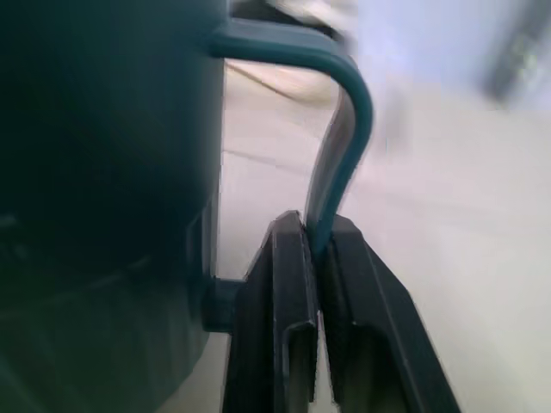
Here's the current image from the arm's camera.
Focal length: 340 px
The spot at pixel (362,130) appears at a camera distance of six centimetres.
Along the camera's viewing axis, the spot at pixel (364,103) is six centimetres out.
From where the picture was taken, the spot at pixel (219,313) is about nine centimetres away.
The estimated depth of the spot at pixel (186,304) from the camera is eight centimetres.
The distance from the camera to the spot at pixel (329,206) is seven centimetres.
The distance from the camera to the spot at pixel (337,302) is six centimetres.
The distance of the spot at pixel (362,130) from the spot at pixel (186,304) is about six centimetres.
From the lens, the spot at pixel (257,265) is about seven centimetres away.
